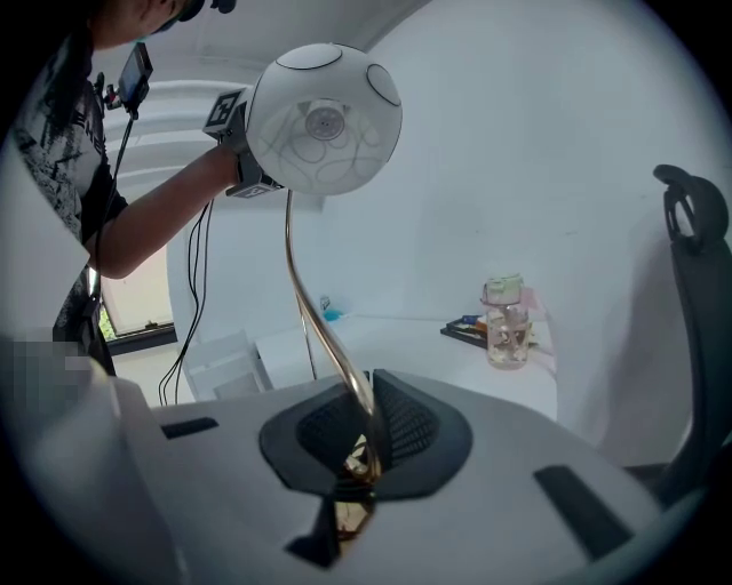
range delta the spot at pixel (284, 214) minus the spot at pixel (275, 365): 54.1 centimetres
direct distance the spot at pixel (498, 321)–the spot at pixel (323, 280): 109.7 centimetres
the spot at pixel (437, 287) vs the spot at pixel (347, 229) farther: the spot at pixel (347, 229)
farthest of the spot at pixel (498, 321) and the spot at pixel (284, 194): the spot at pixel (284, 194)
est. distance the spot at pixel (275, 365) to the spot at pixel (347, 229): 83.7 centimetres
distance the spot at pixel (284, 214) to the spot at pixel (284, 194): 15.1 centimetres
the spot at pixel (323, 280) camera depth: 120.5 centimetres
